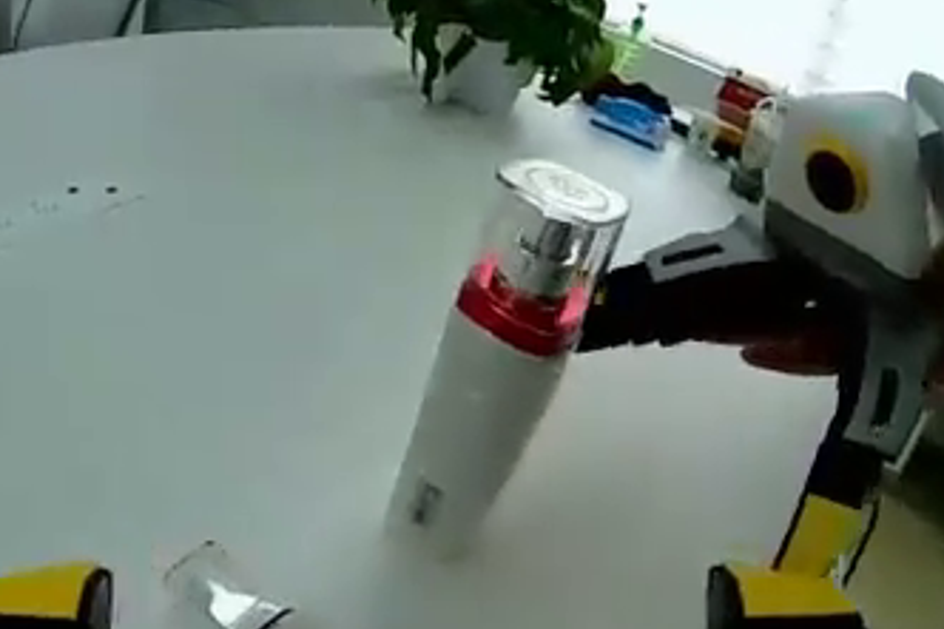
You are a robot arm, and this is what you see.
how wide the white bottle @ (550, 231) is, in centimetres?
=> ~4.3cm
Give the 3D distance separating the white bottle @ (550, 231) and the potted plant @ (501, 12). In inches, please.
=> ~27.1in
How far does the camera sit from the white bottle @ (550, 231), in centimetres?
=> ~16.9cm
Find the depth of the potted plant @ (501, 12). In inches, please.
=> ~29.1in
